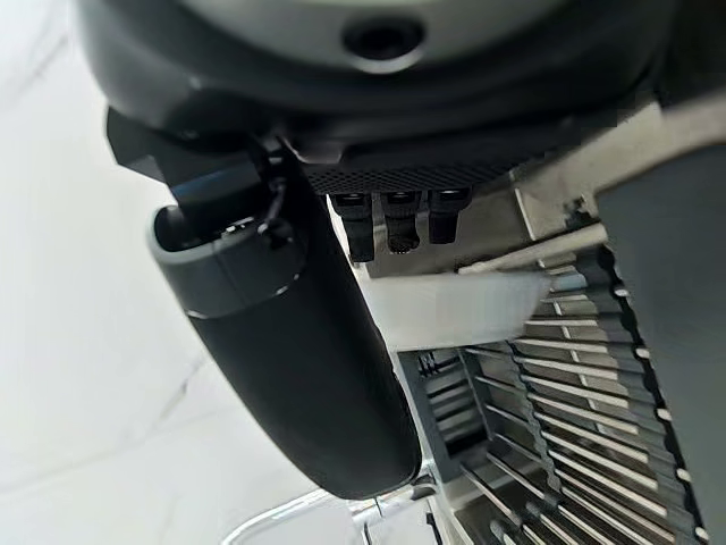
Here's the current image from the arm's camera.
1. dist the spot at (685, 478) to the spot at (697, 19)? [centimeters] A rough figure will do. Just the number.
20
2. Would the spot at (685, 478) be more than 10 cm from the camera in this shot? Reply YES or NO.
YES
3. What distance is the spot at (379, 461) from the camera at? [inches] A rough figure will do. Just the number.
4
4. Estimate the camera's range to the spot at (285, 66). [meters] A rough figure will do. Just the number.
0.04
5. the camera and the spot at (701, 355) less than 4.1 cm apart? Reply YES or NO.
NO
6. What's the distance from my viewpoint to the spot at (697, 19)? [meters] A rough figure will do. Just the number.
0.07
